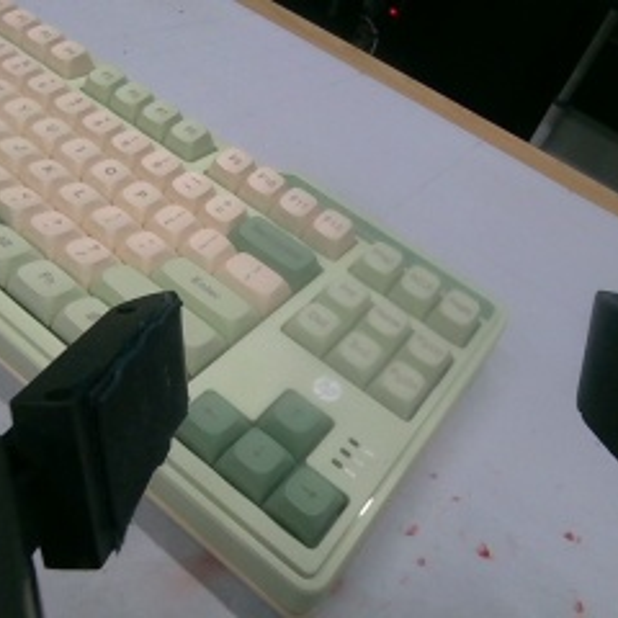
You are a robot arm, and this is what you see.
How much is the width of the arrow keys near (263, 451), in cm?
1.7 centimeters
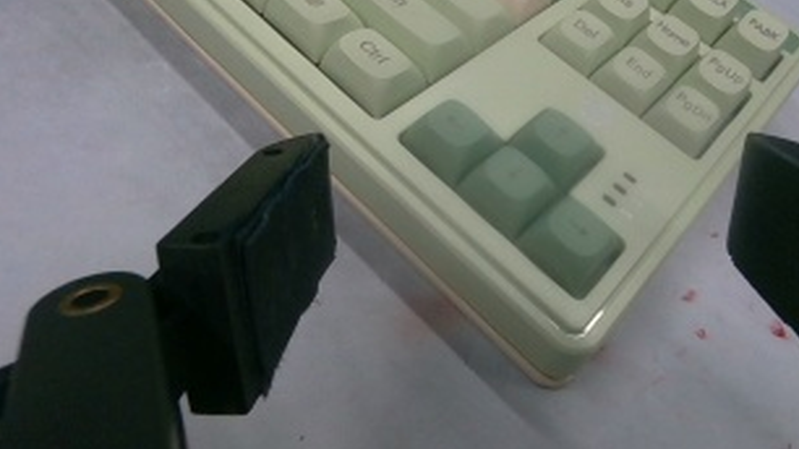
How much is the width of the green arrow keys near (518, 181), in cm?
1.6 centimeters
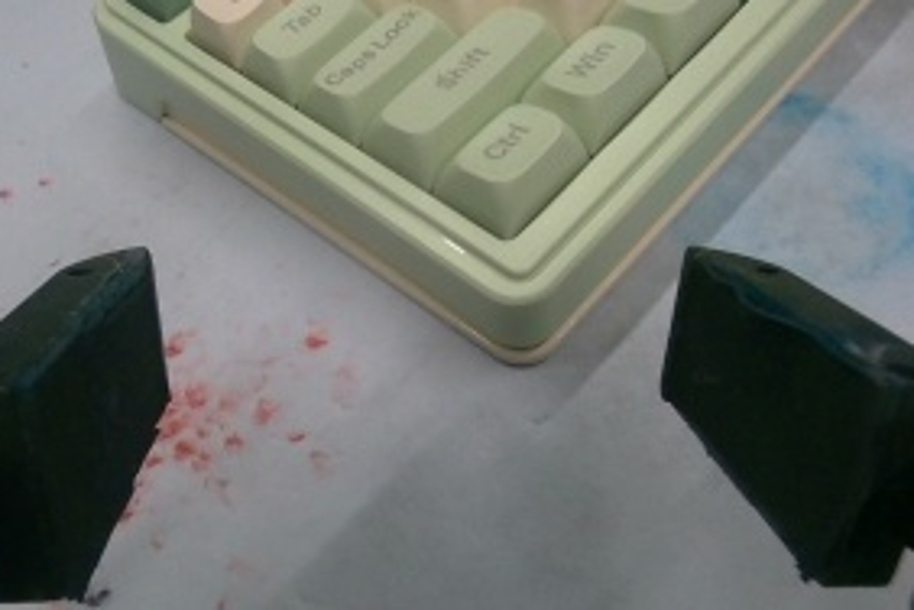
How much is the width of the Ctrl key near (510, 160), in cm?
2.2 centimeters
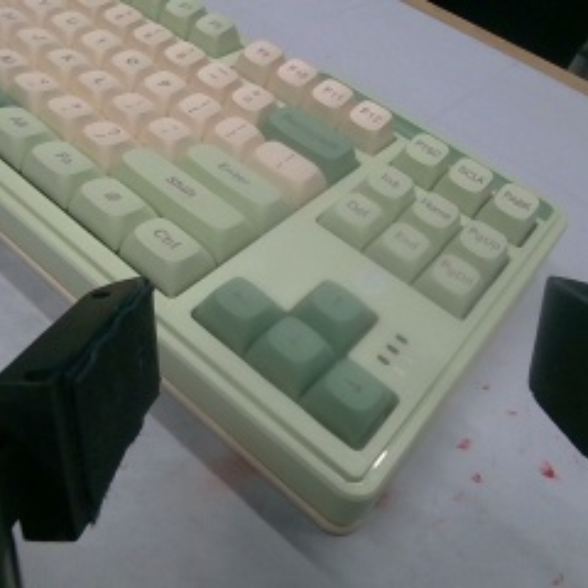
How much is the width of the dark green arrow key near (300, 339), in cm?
1.7 centimeters
